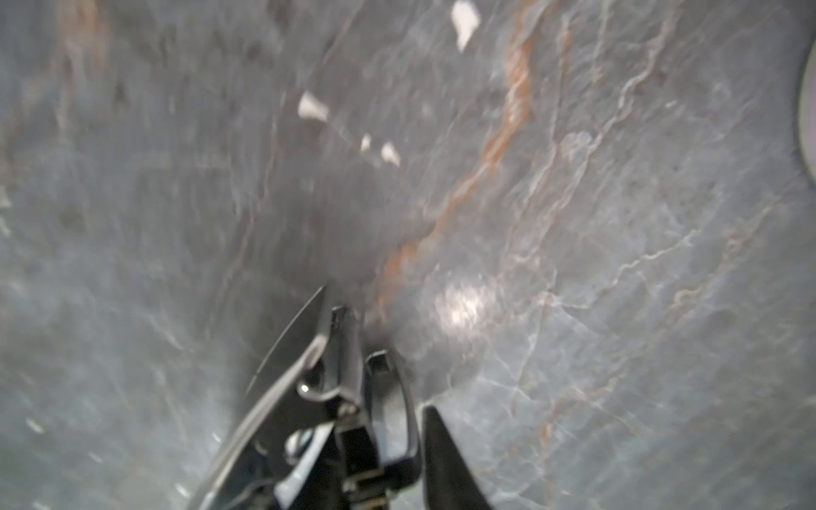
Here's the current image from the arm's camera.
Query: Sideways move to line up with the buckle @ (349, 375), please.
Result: Left 1.3 cm.
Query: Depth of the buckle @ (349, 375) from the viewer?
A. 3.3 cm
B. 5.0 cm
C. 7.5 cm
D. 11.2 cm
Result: C. 7.5 cm
